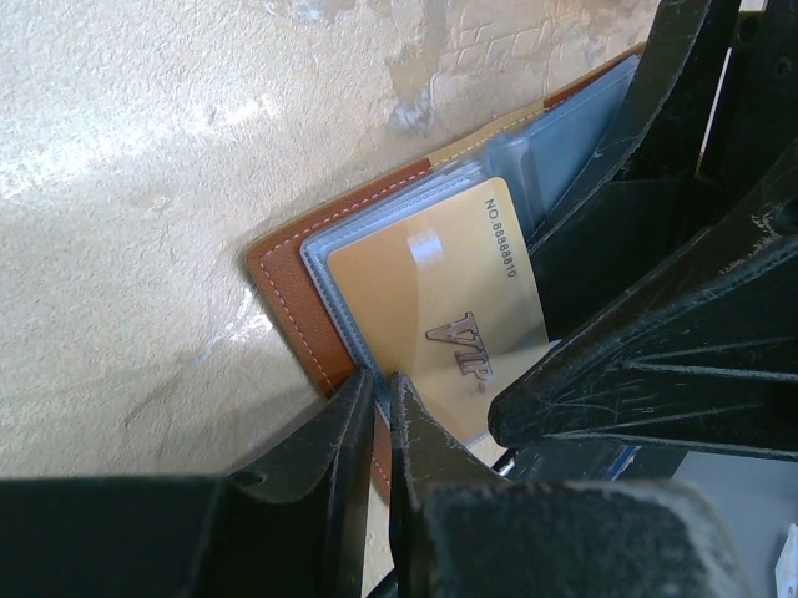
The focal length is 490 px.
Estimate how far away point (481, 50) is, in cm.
17.5
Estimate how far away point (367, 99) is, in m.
0.146
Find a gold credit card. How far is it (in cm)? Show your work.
Pixel: (439, 289)
Endpoints: (376, 358), (535, 285)
Apparent size = √((535 − 376)² + (358 − 285)²) = 175 px
Physical size ≈ 5.2 cm
Depth = focal length × physical size / apparent size = 490 × 5.2 / 175 = 14.6 cm
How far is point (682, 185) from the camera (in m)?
0.141
